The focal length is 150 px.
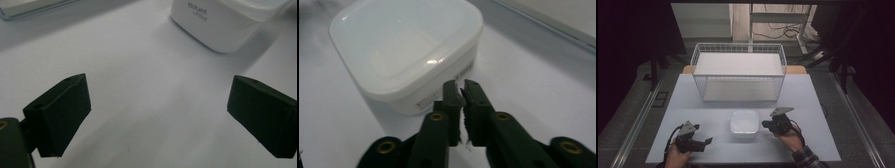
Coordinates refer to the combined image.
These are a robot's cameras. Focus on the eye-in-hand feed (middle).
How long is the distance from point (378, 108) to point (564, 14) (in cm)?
23.9

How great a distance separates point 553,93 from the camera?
15.1cm

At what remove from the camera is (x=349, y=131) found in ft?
0.523

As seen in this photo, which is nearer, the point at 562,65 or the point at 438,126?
the point at 438,126

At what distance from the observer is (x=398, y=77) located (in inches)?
3.97

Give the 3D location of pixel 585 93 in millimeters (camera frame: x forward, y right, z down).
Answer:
(147, 134, 9)

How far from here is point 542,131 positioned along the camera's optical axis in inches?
5.36

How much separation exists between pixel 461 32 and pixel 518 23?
0.413ft

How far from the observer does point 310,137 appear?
0.161 m

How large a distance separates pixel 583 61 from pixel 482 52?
0.108 meters

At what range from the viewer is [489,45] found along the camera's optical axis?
0.620 feet

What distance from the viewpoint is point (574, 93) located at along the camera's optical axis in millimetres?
148

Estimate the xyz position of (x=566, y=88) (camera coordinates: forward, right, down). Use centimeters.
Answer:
(15.2, 12.0, 0.4)

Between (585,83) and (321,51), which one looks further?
(321,51)

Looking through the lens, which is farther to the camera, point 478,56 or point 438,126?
point 478,56

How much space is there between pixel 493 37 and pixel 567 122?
0.398ft

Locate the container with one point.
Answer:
(405, 45)

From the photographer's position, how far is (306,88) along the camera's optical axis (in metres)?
0.193
